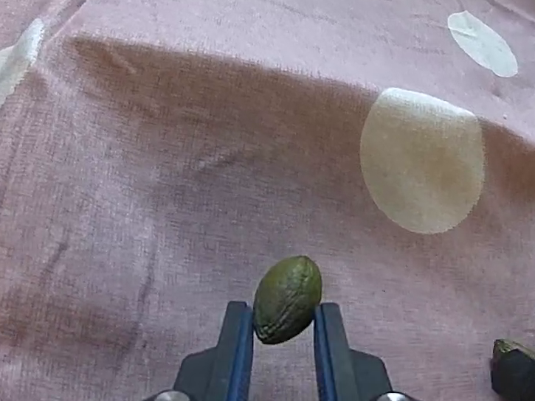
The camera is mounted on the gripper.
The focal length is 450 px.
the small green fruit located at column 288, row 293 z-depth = 12.4 centimeters
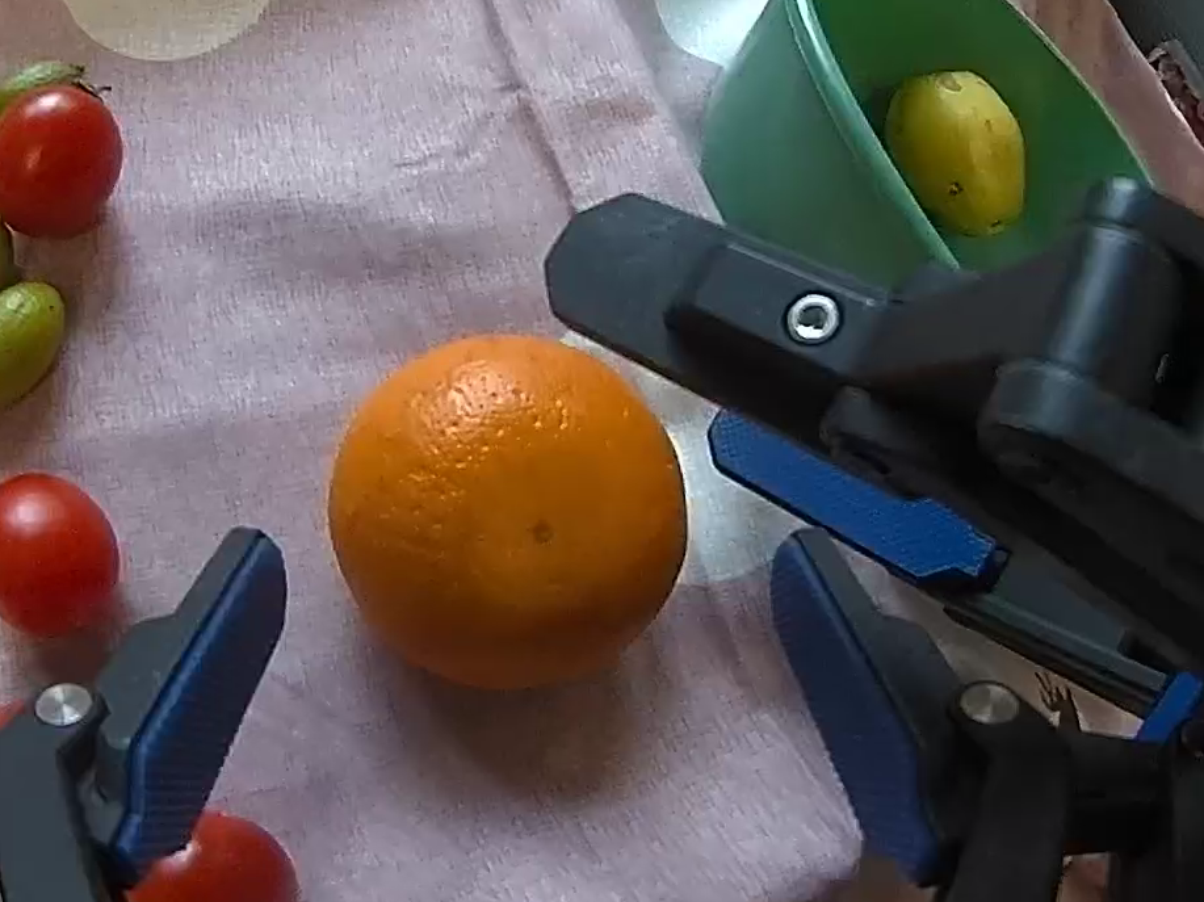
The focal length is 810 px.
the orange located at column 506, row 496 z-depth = 12.0 centimeters
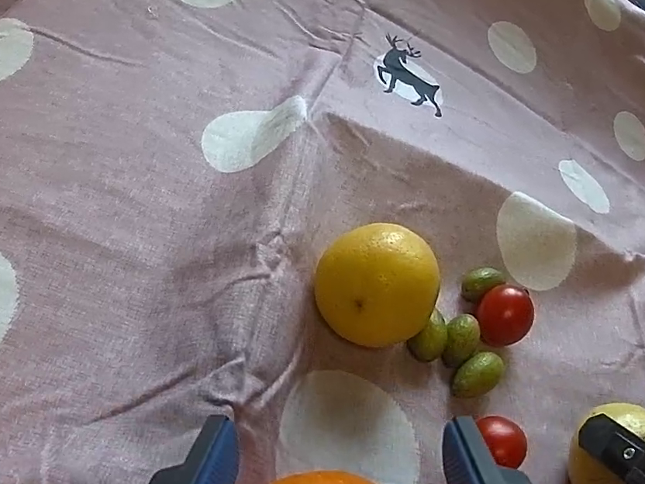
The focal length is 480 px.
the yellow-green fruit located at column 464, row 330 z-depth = 22.1 centimeters
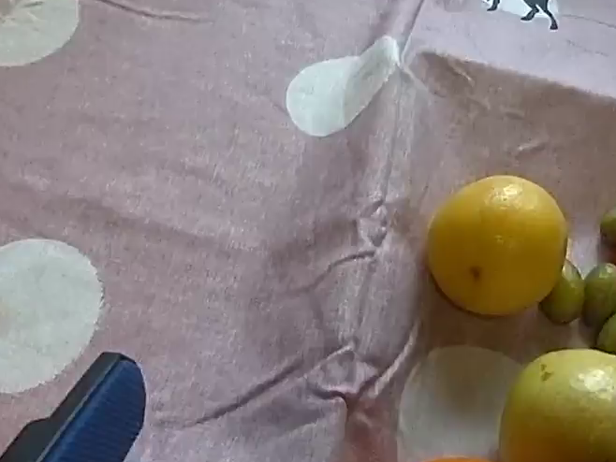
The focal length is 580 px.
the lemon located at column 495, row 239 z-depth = 19.5 centimeters
